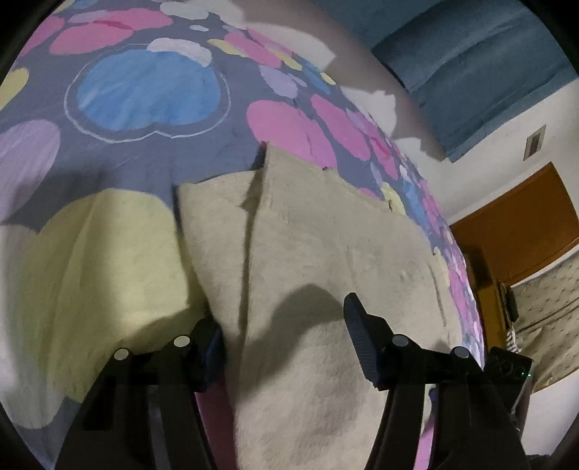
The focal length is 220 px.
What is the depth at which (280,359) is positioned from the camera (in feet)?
0.319

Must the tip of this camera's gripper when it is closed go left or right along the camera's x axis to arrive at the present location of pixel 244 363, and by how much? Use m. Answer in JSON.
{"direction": "left", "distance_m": 0.020}

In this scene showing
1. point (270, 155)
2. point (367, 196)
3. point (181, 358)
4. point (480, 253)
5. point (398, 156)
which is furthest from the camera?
point (480, 253)

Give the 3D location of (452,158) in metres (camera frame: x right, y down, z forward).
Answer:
(0.850, -0.443, 0.878)

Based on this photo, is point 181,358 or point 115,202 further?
point 115,202

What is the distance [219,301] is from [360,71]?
28.70 inches

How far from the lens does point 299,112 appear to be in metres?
0.261

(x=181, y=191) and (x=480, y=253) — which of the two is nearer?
(x=181, y=191)

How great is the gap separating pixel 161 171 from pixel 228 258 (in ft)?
0.215

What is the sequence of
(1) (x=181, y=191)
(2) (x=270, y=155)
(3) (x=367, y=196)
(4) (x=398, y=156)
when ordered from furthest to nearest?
(4) (x=398, y=156) > (3) (x=367, y=196) > (2) (x=270, y=155) > (1) (x=181, y=191)

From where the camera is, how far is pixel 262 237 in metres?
0.124

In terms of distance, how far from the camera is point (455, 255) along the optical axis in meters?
0.647

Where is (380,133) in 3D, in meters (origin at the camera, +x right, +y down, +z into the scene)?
(0.267, -0.325, 0.570)

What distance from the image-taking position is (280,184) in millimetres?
159

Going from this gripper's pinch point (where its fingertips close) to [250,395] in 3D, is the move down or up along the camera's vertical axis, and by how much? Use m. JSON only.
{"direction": "down", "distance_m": 0.033}

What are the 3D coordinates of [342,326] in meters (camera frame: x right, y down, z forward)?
(0.032, 0.052, 0.128)

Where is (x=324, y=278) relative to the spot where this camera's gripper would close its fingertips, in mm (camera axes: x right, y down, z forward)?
(22, -12, 11)

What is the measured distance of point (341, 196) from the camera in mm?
215

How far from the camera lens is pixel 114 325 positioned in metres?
0.065

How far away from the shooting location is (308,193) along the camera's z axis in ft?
0.577

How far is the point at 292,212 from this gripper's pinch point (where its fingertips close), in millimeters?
60

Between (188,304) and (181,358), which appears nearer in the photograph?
(181,358)

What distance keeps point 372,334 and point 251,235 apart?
0.260 ft

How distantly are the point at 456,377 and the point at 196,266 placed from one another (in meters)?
0.120

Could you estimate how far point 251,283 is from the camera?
10.7 centimetres

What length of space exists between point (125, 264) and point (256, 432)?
0.095 metres

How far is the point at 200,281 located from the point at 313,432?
0.321ft
